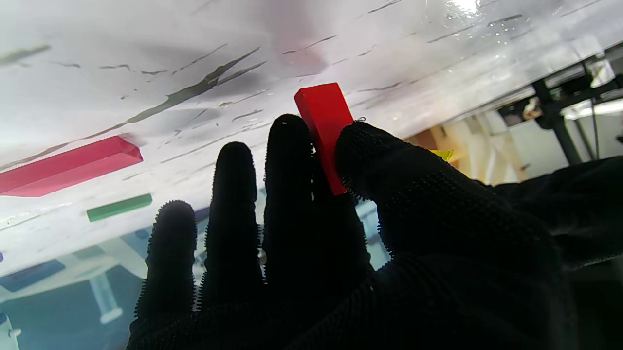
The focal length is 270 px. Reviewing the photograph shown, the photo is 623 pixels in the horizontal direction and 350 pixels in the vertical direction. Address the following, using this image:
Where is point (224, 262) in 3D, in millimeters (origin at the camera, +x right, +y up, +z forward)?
(-31, -35, 106)

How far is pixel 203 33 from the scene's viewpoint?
63mm

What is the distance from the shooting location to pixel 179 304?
105 mm

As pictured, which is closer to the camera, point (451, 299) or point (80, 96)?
point (451, 299)

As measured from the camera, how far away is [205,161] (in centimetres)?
17.6

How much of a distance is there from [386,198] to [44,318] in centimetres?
69.3

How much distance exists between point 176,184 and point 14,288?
53.9 cm

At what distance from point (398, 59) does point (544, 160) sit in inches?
120.41

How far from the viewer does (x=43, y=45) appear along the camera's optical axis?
0.162 feet

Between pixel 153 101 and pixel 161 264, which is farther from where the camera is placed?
pixel 161 264

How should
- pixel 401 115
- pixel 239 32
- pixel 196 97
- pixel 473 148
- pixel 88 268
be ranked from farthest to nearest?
pixel 473 148
pixel 88 268
pixel 401 115
pixel 196 97
pixel 239 32

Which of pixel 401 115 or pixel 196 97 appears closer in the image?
pixel 196 97

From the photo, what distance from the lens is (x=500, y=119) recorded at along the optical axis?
2.20 metres

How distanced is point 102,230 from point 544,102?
1.20 metres

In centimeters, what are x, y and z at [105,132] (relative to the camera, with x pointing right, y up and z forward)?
(-6.7, 1.5, 9.0)

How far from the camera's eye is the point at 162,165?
0.15 m

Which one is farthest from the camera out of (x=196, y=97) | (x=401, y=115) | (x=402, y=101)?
(x=401, y=115)

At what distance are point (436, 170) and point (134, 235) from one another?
2.296 ft

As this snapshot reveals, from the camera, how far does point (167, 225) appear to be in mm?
119

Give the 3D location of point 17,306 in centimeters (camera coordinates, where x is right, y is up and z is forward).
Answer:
(-51.3, -23.6, 46.5)

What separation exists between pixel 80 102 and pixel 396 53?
0.12m

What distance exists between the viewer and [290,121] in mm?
100

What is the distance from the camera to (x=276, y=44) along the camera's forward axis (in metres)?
0.08
